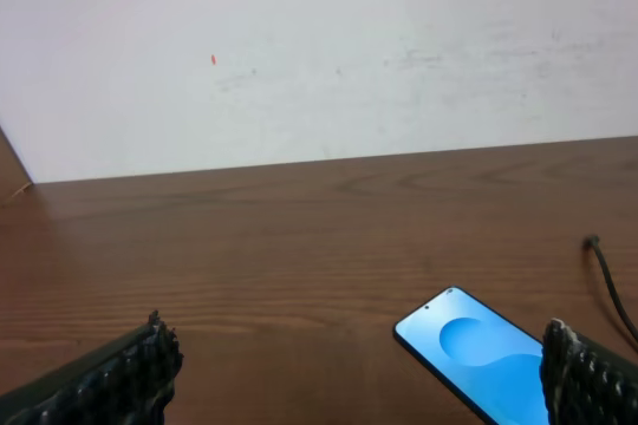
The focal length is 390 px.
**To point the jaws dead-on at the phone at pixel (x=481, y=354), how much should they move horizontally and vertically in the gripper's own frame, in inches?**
3.3 to the right, then 5.5 down

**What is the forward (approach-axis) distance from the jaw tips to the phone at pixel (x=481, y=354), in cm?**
13.2

